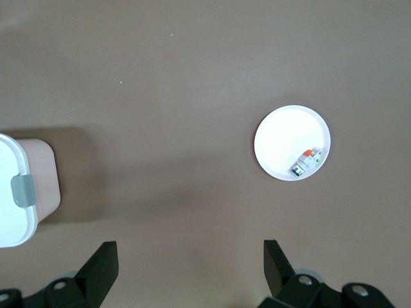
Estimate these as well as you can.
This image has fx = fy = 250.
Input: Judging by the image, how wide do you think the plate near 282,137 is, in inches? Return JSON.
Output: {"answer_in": 7}
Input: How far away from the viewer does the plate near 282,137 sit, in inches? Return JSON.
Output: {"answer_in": 24}
